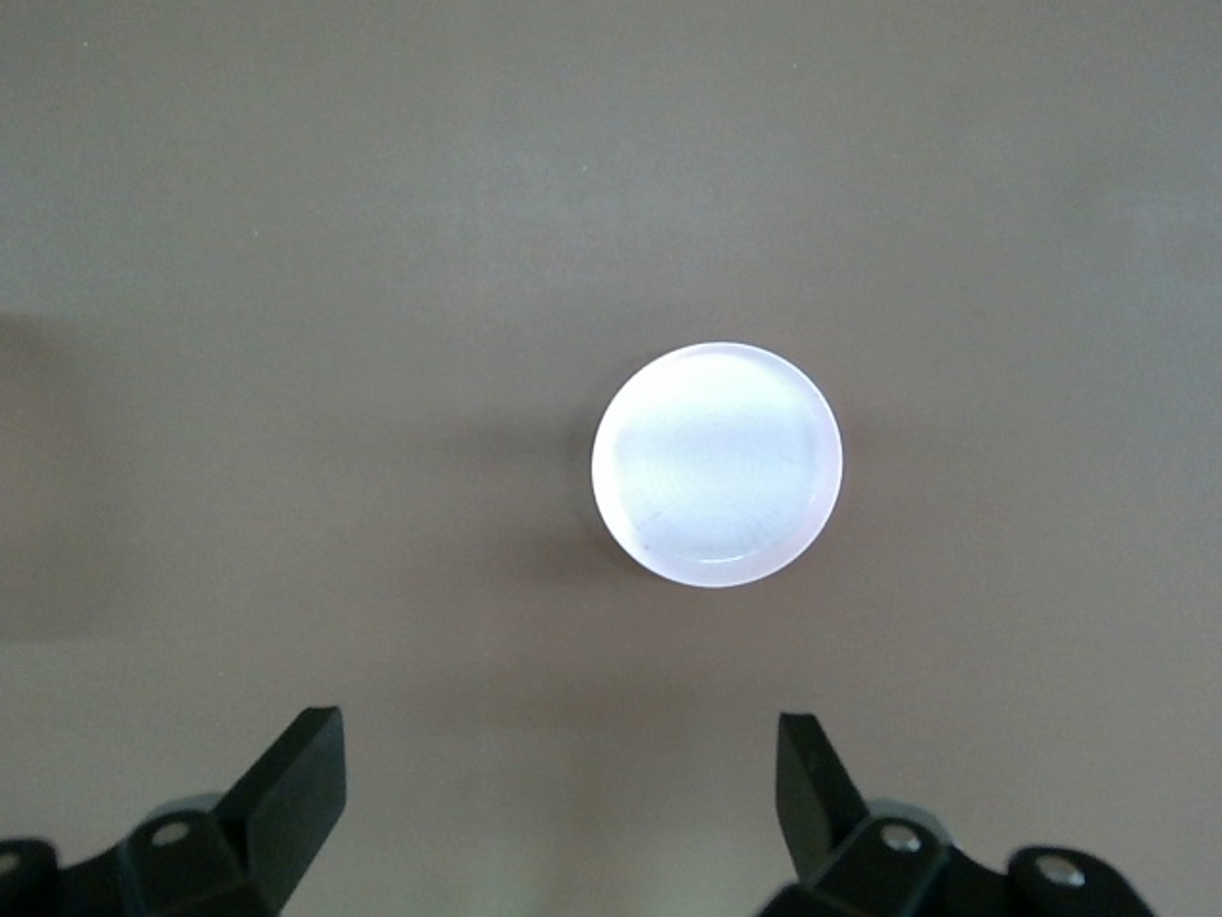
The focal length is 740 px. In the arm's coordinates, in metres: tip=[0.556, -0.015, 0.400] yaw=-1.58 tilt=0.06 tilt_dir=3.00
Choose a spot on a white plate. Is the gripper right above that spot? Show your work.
White plate: pixel (715, 469)
Spot straight below the gripper: (600, 448)
Error right in the picture ≈ 0.087 m
Error up in the picture ≈ -0.018 m
Picture right, in the arm's axes = (cos(yaw), sin(yaw)) = (cos(-1.58), sin(-1.58)) = (-0.009, -1.000)
Picture up, in the arm's axes = (-sin(yaw), cos(yaw)) = (1.000, -0.009)
Move = error right × picture right + error up × picture up = 0.087 × (-0.009, -1.000) + (-0.018) × (1.000, -0.009) = (-0.019, -0.087) m
Target = tip + move = (0.556, -0.015) + (-0.019, -0.087) = (0.537, -0.102) m
Distance to move = √((-0.019)² + (-0.087)²) = 0.089 m
Lined up (within 0.02 m)? 0.089 ≥ 0.02, so no
